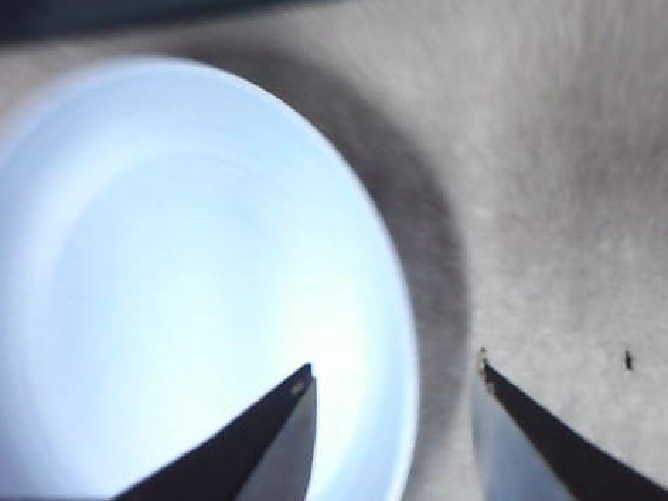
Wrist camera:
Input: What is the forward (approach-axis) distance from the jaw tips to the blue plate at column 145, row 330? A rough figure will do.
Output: Estimated 11 centimeters.
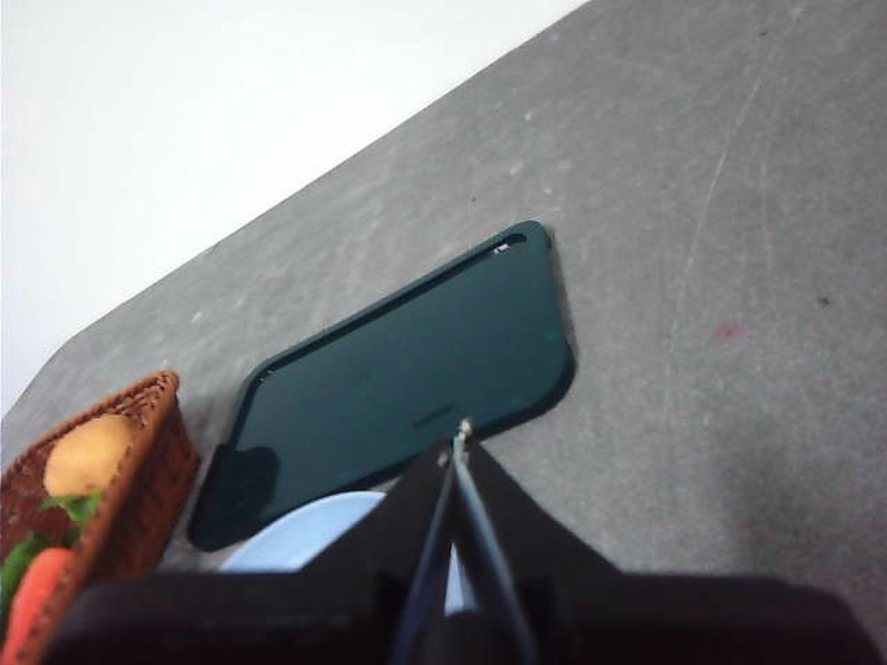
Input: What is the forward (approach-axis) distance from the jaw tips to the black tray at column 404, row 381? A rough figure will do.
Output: Estimated 23 centimeters.
